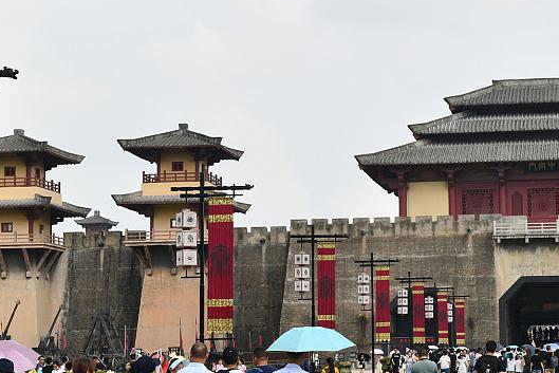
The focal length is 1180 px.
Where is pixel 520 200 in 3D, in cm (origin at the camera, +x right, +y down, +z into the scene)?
(1250, 70, 6074)

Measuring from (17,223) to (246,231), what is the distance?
1135cm

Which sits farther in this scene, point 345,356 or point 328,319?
point 345,356

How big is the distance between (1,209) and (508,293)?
24770 mm

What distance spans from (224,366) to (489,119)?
51.6m

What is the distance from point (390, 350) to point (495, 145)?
1300cm

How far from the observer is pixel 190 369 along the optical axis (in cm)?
1072

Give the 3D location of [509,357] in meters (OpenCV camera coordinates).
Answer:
(8.55, 6.37, 43.32)

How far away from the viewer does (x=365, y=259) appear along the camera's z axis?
195 feet

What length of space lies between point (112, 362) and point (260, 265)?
11172 millimetres

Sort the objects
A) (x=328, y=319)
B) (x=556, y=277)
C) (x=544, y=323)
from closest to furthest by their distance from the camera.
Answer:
(x=328, y=319) < (x=556, y=277) < (x=544, y=323)

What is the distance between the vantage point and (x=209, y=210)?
38.9 m

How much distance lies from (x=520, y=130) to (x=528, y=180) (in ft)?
8.59

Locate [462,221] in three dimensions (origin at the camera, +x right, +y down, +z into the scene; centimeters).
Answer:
(911, 173, 5859)

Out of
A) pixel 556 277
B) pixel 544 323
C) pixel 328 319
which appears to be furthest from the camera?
pixel 544 323

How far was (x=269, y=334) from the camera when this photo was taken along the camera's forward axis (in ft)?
202

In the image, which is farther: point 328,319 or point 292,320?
point 292,320

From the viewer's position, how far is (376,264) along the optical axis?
55889 millimetres

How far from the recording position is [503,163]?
59.1m

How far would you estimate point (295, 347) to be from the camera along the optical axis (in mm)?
12517

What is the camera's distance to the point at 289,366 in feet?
36.7

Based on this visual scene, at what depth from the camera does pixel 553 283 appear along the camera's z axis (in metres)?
57.8

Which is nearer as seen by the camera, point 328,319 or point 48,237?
point 328,319
